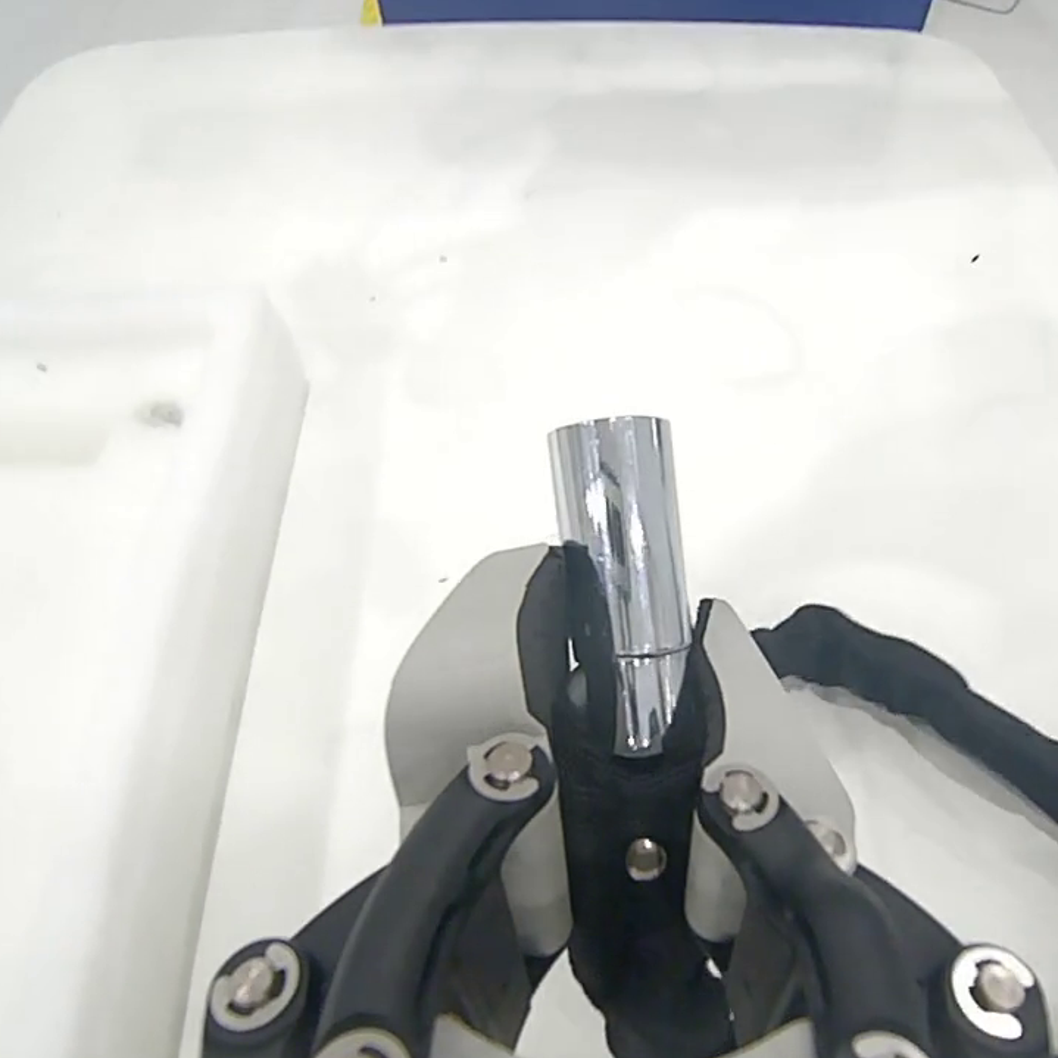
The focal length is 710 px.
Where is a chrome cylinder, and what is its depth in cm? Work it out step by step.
Position in the image: (617, 495)
Endpoints: (607, 420), (646, 755)
Size in pixels = √((646 − 607)² + (755 − 420)²) = 337 px
Physical size ≈ 5.3 cm
Depth = focal length × physical size / size in pixels = 710 × 5.3 / 337 = 11.2 cm
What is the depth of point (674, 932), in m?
0.107
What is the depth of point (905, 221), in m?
0.354
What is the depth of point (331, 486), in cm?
26.4
